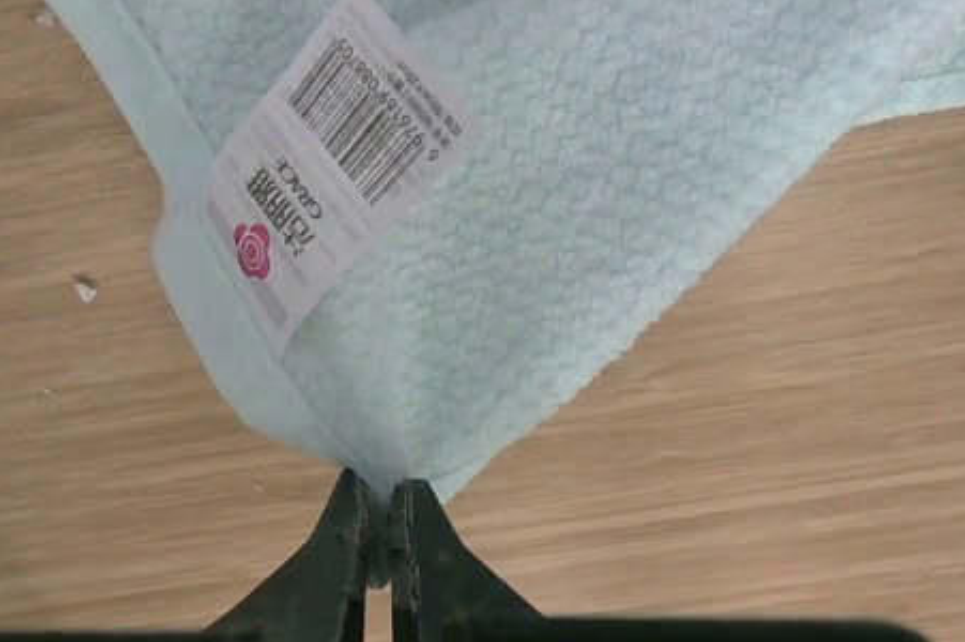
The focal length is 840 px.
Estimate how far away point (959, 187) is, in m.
0.17
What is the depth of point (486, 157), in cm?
15.1
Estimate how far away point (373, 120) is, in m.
0.14
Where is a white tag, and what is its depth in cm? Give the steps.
Position in the image: (358, 127)
Edge pixels: (229, 264), (420, 55)
Apparent size = sqrt((420 - 229)^2 + (264 - 55)^2) = 283 px
Real size: about 5.1 cm
Distance = focal length * real size / apparent size = 840 * 5.1 / 283 = 15.1 cm
